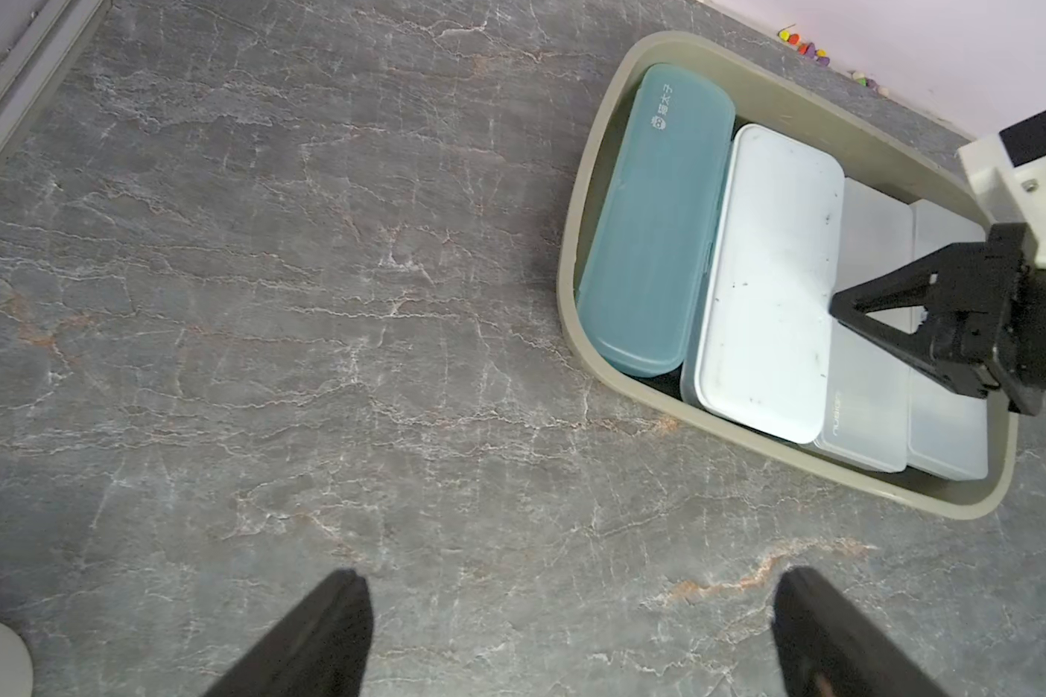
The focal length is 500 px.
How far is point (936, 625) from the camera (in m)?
0.373
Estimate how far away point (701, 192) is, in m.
0.348
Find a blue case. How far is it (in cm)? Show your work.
Location: (640, 284)
Edge pixels: (604, 206), (713, 238)
Apparent size = √((713 - 604)² + (238 - 206)²) = 114 px
Actual size ≈ 7.8 cm
Depth = focal length × actual size / apparent size = 500 × 7.8 / 114 = 34.2 cm
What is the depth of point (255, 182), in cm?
31.5
